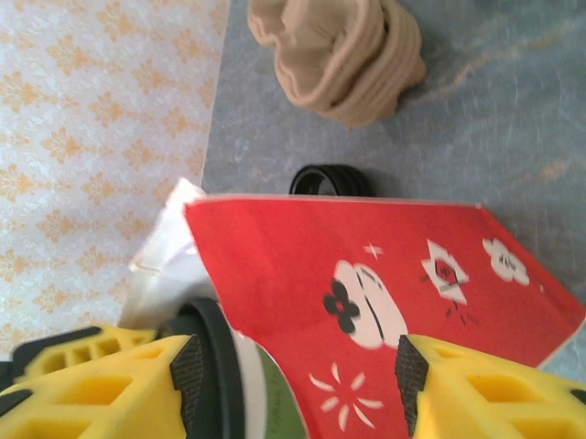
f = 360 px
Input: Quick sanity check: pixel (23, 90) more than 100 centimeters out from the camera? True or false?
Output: False
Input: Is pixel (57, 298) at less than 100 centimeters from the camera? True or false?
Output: True
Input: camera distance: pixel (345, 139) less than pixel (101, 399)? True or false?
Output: False
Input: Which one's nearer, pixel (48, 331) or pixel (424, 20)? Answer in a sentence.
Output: The closer one is pixel (424, 20).
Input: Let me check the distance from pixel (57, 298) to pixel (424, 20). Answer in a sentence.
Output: The distance is about 73.5 centimeters.
